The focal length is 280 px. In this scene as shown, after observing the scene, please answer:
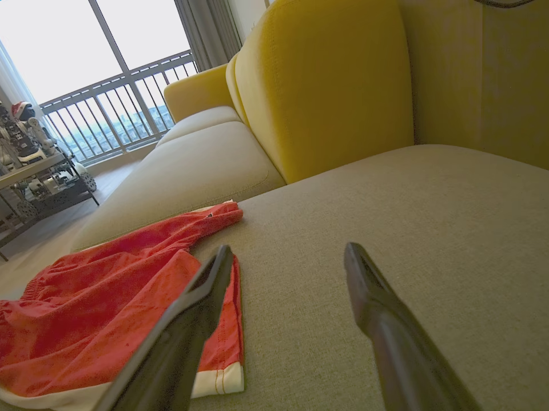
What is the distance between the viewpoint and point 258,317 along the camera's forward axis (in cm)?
23.9

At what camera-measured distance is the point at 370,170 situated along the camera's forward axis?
0.433 metres

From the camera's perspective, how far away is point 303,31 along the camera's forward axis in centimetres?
49.8

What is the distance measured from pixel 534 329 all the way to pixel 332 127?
1.563 feet

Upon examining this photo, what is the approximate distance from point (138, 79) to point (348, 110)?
3.162 metres

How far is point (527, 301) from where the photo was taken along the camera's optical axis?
0.178 m

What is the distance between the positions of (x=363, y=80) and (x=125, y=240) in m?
0.494

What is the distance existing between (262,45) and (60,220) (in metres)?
2.252

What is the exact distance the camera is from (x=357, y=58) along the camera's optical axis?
20.27 inches

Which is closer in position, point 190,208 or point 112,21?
point 190,208

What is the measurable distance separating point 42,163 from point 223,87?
4.578 feet

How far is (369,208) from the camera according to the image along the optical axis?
0.332 meters

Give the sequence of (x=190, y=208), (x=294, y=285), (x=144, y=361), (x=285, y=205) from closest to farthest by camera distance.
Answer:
(x=144, y=361)
(x=294, y=285)
(x=285, y=205)
(x=190, y=208)

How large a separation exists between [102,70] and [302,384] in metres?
3.639

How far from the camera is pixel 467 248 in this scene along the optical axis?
0.232 m

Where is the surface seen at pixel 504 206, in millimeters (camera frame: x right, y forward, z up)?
(220, 260, -1)

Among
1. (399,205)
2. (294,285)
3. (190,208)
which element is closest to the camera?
(294,285)

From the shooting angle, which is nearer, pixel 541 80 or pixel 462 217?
pixel 462 217

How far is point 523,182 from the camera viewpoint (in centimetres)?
28.7

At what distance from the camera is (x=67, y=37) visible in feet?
9.115

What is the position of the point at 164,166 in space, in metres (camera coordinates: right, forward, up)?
(-0.385, 1.013, 0.138)

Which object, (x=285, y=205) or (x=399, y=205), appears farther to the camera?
(x=285, y=205)

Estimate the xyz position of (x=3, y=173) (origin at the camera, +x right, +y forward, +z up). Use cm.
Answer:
(-224.5, 233.0, 26.8)
